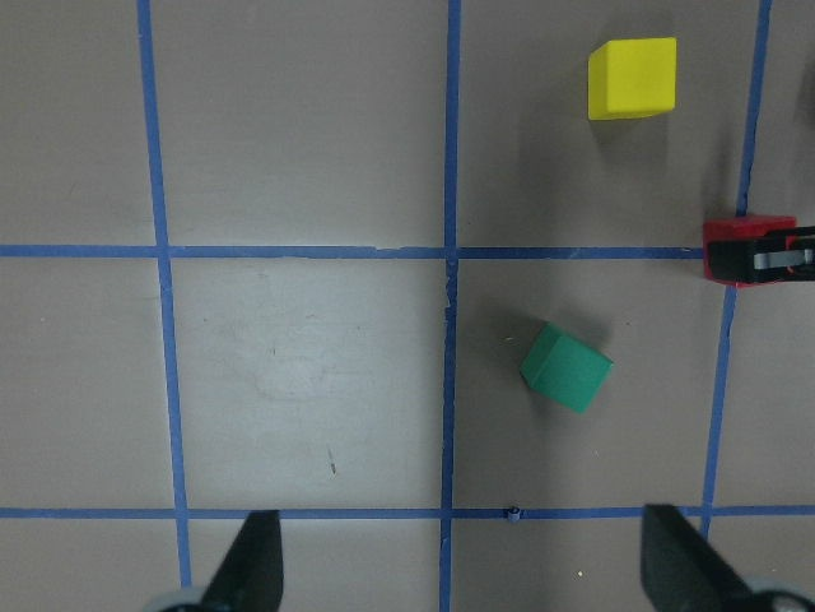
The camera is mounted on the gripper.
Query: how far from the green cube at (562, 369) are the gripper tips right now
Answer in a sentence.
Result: The gap from the gripper tips to the green cube at (562, 369) is around 12.5 in.
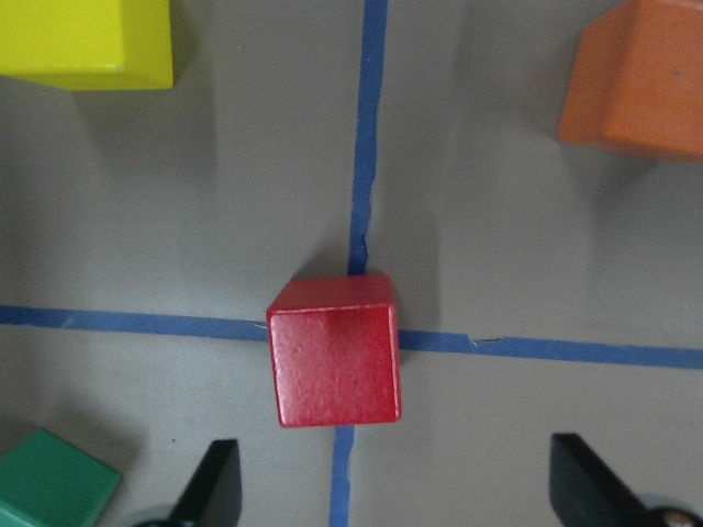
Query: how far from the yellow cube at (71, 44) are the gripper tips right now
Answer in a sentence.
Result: The gap from the gripper tips to the yellow cube at (71, 44) is around 6.8 in.
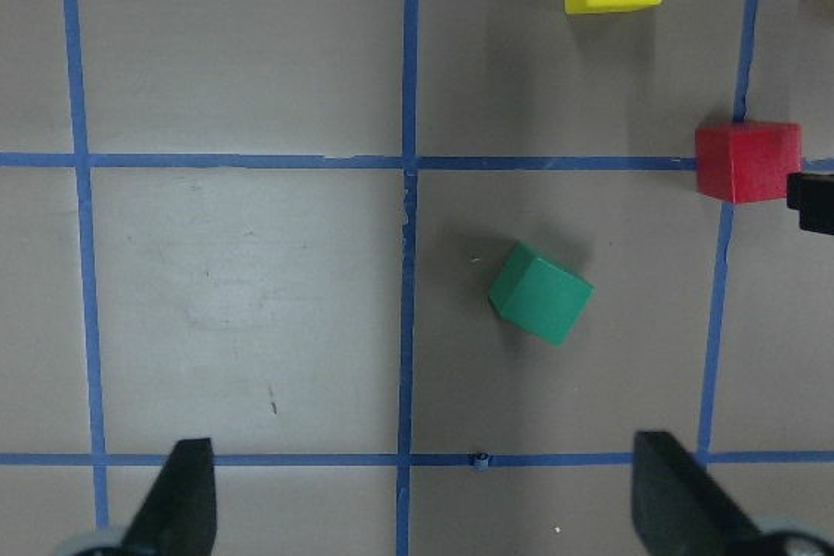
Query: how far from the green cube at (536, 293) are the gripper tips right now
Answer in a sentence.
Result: The gap from the gripper tips to the green cube at (536, 293) is around 12.8 in.
